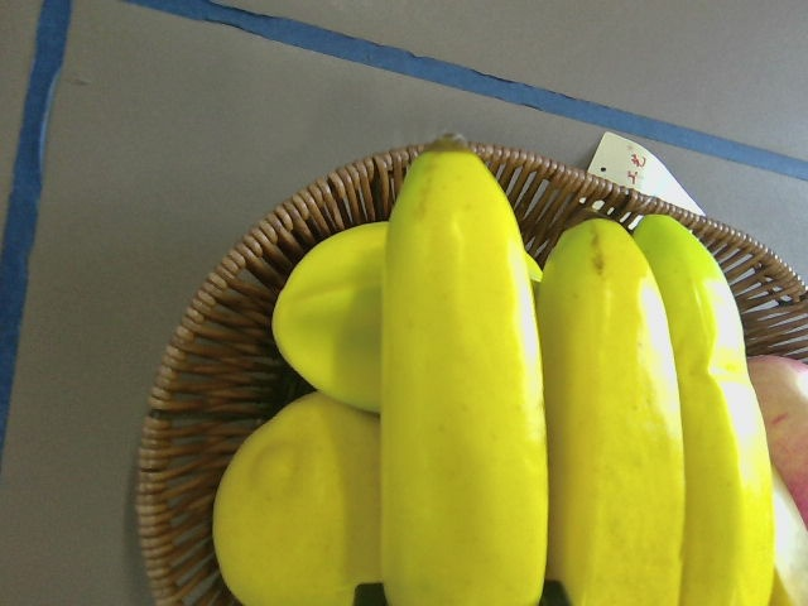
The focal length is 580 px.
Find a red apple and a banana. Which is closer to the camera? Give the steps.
Red apple: at (778, 378), depth ~ 23.2 cm
Banana: at (463, 447), depth ~ 12.4 cm
Compare the depths: 12.4 < 23.2
Closer: banana
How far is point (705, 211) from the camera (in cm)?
29.6
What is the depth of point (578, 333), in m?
0.155
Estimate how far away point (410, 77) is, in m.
0.247
